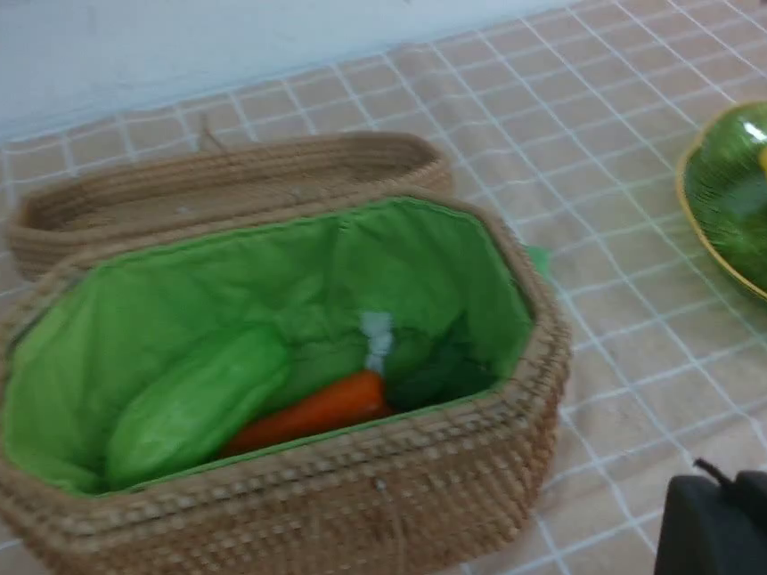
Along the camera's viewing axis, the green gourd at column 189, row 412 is 40.6 centimeters out.
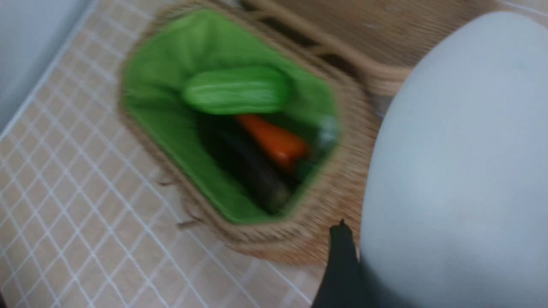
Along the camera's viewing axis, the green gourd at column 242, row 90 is 40.4 centimeters out.
